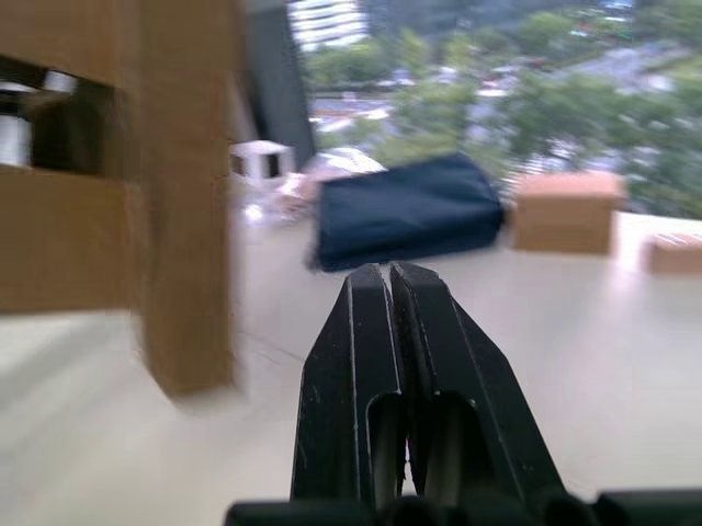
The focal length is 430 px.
For this image, determine the depth of point <292, 202>. (in inches) Leave out the unit. -> 26.2
For the log: distance between point <411, 411> and point <640, 240>? (in inches) Leave out the unit. -> 18.8
How much is the distance from point <488, 385> to point <597, 293>? (in inches) Leave out the unit. -> 14.9
How far away does point <488, 385> sit from the point where this was shot? (in inches) Leave out the unit. -> 2.5
